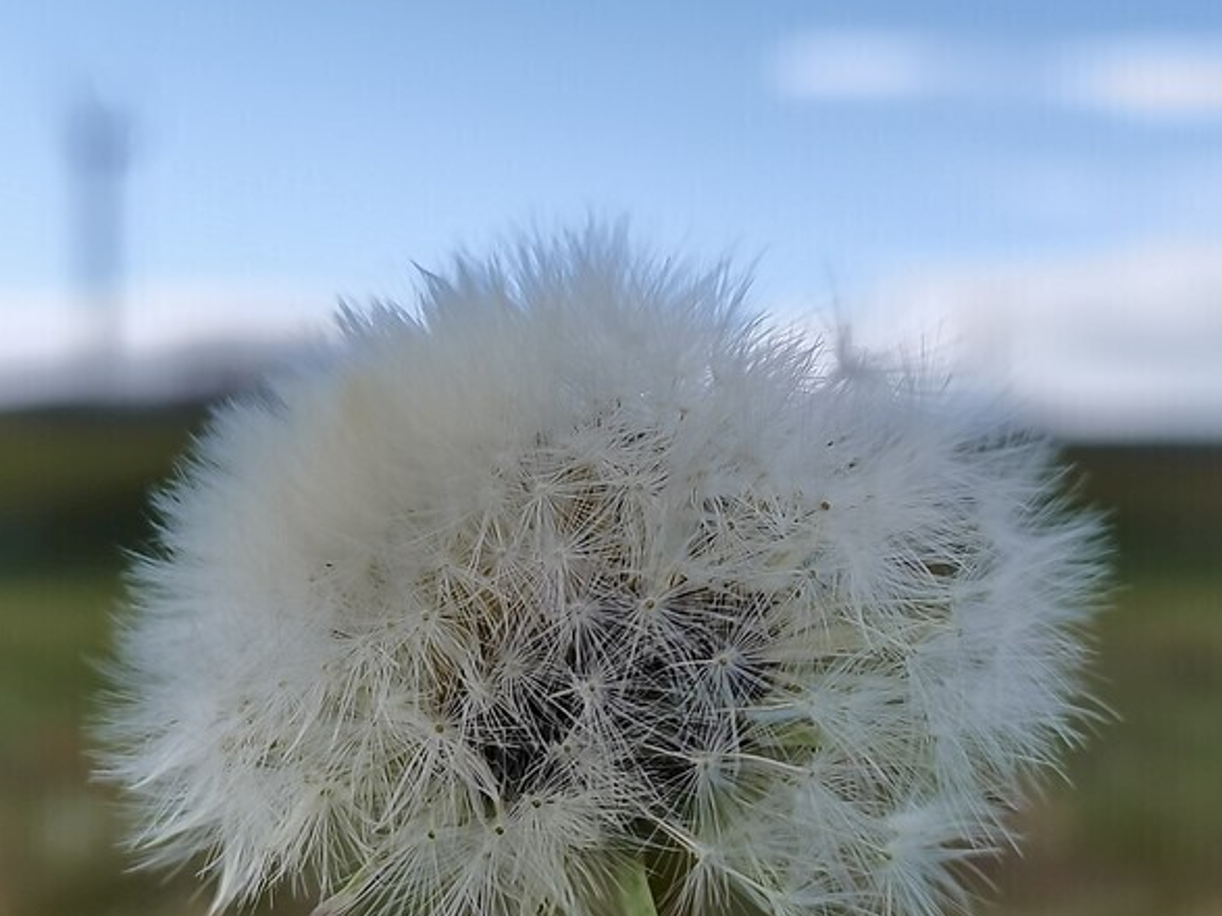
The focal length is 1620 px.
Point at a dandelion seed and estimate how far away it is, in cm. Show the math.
Position in the image: (596, 623)
Edge pixels: (128, 623), (1083, 615)
Span in pixels = √((1083 - 128)² + (623 - 615)²) = 955 px
True span ≈ 4.3 cm
Distance from the camera = focal length × true span / span in pixels = 1620 × 4.3 / 955 = 7.3 cm
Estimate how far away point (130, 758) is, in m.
0.084
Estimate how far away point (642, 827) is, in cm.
7.0
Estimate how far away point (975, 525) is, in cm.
8.0
